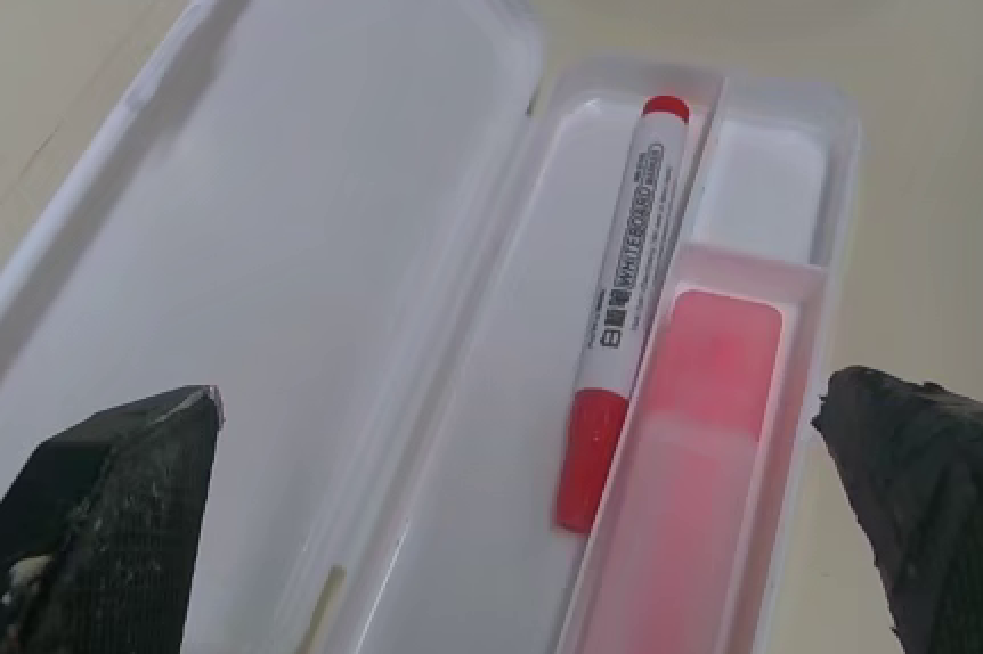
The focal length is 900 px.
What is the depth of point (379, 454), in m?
0.211
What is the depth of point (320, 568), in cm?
19.6
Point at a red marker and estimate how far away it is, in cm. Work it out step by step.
Pixel: (635, 254)
Opposite edges: (593, 307), (650, 320)
Size in the image = √((650 - 593)² + (320 - 307)²) = 58 px
Real size ≈ 1.4 cm
Distance from the camera = focal length × real size / size in the image = 900 × 1.4 / 58 = 21.7 cm
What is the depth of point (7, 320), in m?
0.154
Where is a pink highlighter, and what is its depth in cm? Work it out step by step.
Pixel: (651, 646)
Opposite edges: (600, 532), (743, 563)
Size in the image = √((743 - 600)² + (563 - 532)²) = 146 px
Real size ≈ 3.2 cm
Distance from the camera = focal length × real size / size in the image = 900 × 3.2 / 146 = 19.7 cm
